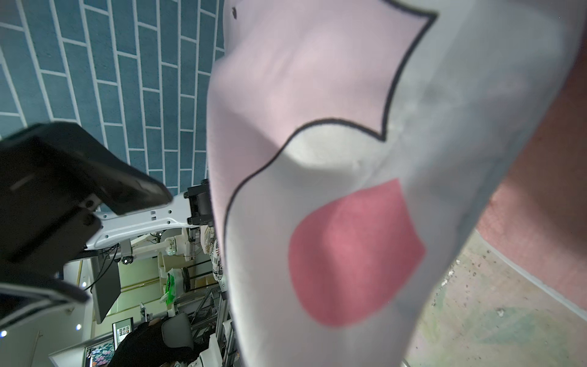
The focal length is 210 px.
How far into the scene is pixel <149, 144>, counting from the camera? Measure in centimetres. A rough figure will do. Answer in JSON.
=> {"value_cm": 57}
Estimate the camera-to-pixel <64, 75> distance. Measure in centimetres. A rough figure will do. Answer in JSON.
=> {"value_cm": 42}
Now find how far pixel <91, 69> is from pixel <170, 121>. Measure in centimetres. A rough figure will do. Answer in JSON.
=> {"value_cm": 17}
